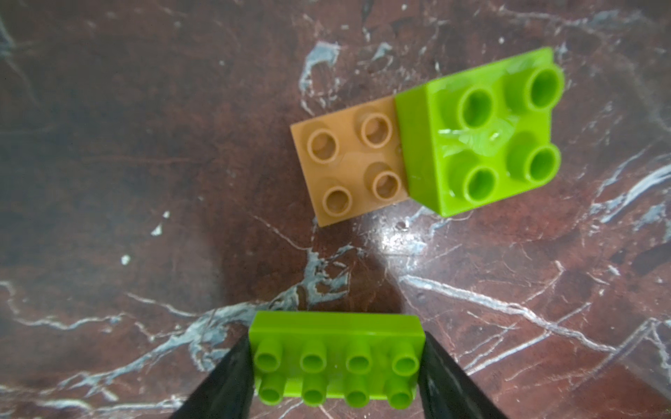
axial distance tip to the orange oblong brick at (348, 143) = 1.0 cm
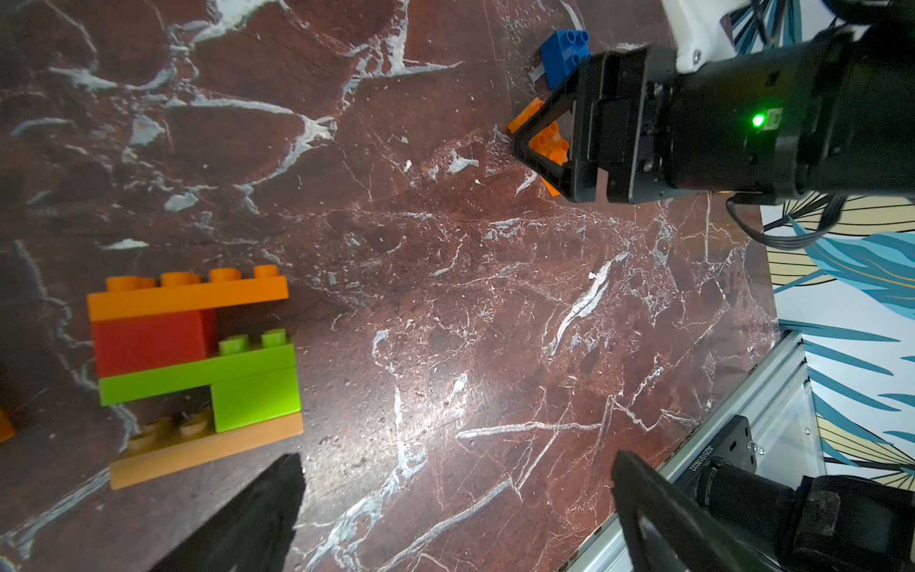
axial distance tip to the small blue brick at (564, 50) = 23.8 cm
